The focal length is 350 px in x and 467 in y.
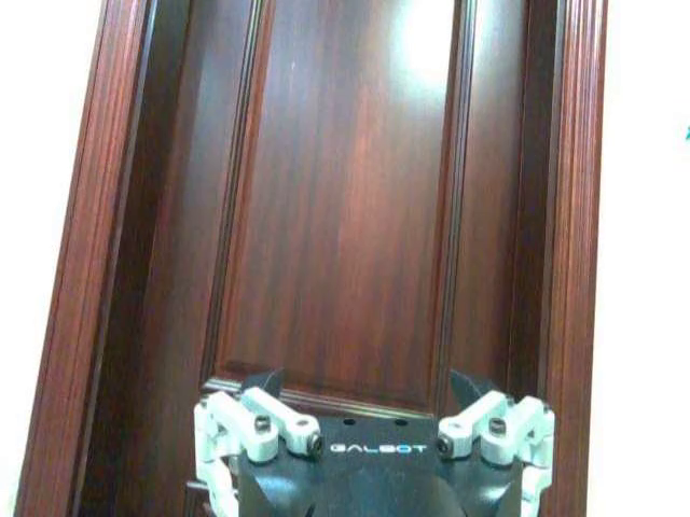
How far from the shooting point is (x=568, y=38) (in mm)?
596

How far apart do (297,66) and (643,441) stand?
75.1 centimetres

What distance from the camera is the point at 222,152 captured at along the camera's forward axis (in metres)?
0.644

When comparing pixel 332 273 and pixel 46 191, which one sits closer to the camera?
pixel 46 191

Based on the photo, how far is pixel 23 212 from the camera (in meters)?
0.446

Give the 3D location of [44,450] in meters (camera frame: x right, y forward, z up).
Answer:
(-0.411, 0.474, -0.190)

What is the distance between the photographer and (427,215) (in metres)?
0.663

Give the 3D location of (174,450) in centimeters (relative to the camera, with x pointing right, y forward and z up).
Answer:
(-29.7, 59.3, -23.8)

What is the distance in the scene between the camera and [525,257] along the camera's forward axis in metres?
0.628

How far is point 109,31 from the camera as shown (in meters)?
0.525

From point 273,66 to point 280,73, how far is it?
18 mm

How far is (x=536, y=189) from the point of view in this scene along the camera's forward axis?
2.043ft

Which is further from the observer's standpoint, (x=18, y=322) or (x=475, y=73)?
(x=475, y=73)

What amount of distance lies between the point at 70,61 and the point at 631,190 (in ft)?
2.816

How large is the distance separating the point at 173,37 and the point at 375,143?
0.381m

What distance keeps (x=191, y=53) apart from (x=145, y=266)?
30.7 centimetres

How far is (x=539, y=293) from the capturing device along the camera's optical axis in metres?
0.585

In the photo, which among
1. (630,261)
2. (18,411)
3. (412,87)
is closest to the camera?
(18,411)

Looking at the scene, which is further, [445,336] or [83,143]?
[445,336]

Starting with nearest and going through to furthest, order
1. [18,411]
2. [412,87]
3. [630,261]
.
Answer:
[18,411] → [630,261] → [412,87]

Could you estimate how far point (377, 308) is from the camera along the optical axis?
2.109 feet

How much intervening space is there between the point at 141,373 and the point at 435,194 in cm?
56.9

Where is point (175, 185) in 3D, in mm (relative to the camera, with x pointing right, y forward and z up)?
(-311, 626, 105)
